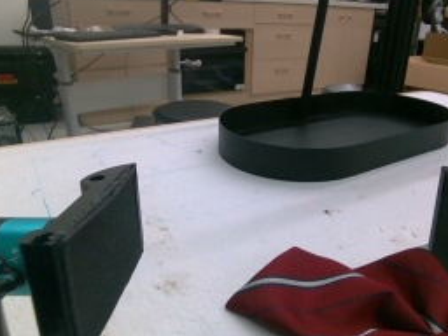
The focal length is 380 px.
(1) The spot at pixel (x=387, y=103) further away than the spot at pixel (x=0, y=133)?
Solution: No.
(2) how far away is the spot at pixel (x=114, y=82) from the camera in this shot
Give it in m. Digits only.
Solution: 2.0
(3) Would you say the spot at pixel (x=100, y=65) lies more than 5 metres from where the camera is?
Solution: No.
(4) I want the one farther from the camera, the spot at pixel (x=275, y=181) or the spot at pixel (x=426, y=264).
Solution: spot at pixel (x=275, y=181)
